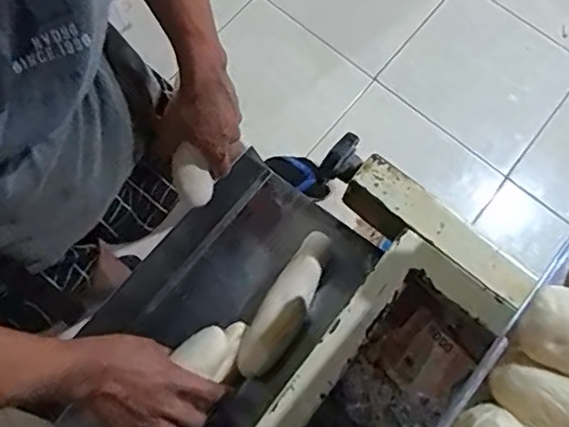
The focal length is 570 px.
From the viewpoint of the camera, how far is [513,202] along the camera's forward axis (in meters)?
1.399

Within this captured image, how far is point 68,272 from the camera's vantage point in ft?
2.195

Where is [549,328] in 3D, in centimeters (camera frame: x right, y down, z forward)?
(14.4, 6.0, 33.1)

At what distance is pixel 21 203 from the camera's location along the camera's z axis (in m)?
0.436

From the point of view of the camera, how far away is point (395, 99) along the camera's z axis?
1.461 m

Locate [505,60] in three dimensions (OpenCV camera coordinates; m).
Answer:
(0.610, -0.428, 1.543)

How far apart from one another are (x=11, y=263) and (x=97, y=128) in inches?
5.78

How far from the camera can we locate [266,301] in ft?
2.193

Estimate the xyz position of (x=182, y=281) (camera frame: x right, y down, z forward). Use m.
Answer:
(-0.137, 0.084, 0.789)

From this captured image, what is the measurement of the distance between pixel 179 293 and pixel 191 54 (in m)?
0.385

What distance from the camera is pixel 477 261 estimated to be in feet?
1.884

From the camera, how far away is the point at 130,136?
22.35 inches

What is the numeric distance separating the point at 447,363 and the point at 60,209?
36.3 centimetres

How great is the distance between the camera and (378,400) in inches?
21.29

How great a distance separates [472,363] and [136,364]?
0.309m

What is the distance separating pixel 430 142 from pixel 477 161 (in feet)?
0.390

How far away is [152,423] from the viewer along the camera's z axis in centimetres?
57.9

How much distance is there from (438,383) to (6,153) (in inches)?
15.79
